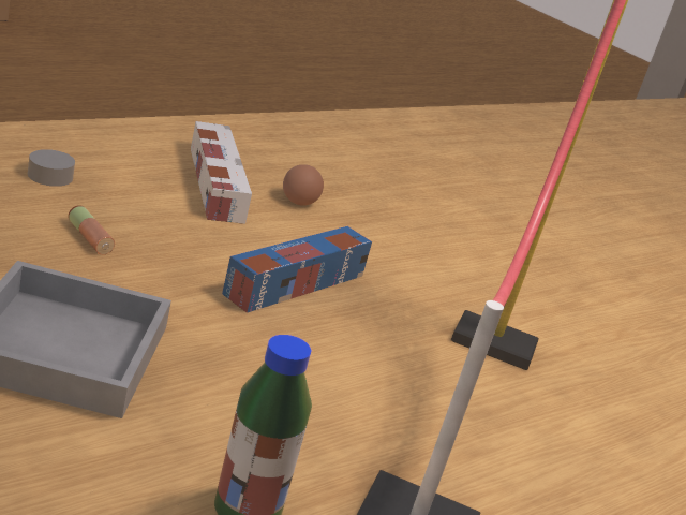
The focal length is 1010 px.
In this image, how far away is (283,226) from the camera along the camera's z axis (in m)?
1.185

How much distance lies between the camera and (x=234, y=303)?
3.299 feet

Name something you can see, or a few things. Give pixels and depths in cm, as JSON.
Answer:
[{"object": "bottle", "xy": [267, 432], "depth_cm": 69.3}, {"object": "tray", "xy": [60, 336], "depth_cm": 88.2}, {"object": "box", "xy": [295, 268], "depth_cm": 102.0}]

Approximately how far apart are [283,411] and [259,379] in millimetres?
27

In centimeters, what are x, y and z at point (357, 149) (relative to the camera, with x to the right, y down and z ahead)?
(2.1, -15.6, 146.4)

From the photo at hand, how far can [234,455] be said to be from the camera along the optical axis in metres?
0.714

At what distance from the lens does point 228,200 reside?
3.760 ft

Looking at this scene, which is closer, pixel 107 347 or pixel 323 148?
pixel 107 347

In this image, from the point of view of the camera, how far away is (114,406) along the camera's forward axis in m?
0.805

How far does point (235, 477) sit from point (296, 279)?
13.45 inches

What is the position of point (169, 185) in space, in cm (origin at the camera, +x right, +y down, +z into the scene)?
(-20.7, -8.7, 121.0)

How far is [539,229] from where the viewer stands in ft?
3.252

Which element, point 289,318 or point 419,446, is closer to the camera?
point 419,446

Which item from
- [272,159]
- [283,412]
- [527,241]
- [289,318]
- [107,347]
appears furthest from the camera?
[272,159]

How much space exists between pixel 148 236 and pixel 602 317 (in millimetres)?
527

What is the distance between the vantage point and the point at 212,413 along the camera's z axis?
0.844 meters

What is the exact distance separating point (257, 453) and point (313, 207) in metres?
0.586

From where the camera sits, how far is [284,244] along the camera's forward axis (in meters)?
1.046
